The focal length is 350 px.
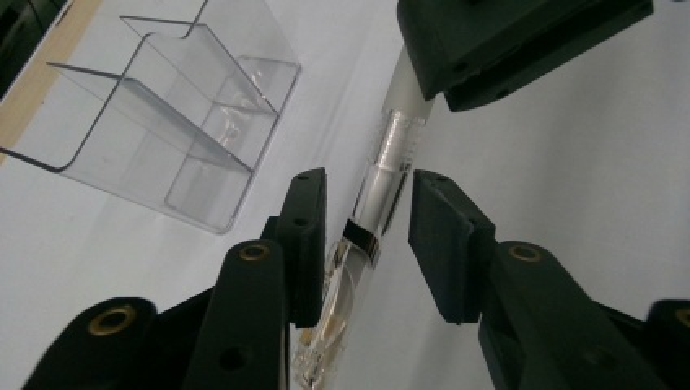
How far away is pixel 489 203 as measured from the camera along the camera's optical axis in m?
0.180

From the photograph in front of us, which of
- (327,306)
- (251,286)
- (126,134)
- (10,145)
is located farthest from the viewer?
(10,145)

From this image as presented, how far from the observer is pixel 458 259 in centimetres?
7.5

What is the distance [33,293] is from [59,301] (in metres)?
0.026

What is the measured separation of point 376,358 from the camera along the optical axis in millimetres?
171

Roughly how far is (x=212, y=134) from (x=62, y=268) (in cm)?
16.3

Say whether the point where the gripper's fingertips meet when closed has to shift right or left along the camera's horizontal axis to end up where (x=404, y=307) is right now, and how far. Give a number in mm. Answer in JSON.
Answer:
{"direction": "right", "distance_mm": 20}

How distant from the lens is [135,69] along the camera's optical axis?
0.439 feet

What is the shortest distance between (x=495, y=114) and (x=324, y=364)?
0.521 feet

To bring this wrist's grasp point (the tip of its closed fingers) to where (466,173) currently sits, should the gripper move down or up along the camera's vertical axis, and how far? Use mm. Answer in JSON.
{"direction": "up", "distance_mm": 19}

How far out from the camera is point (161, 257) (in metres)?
0.223

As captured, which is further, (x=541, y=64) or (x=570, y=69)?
(x=570, y=69)

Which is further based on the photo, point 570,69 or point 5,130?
point 5,130

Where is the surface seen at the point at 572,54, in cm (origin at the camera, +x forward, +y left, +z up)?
(7.2, -4.7, 2.9)

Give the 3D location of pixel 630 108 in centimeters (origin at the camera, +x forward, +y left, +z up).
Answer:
(17.8, -14.5, 4.4)

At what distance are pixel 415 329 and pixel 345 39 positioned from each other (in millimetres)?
188

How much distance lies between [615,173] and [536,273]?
0.476ft

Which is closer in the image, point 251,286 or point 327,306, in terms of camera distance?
point 251,286

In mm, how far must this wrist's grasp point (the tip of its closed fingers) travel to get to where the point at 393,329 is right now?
85

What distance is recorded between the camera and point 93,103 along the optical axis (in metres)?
0.179

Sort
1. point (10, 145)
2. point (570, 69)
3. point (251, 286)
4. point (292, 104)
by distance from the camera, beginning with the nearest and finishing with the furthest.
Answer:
1. point (251, 286)
2. point (570, 69)
3. point (292, 104)
4. point (10, 145)

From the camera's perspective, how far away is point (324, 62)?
0.239 m

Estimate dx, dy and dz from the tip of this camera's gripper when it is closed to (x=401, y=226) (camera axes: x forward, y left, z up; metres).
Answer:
(0.075, -0.020, -0.009)

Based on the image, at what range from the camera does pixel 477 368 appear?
15.8cm

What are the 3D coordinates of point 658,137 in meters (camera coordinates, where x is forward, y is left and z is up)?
(0.170, -0.152, 0.028)

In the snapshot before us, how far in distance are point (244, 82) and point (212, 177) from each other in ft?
0.182

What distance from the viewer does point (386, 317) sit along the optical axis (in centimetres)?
17.6
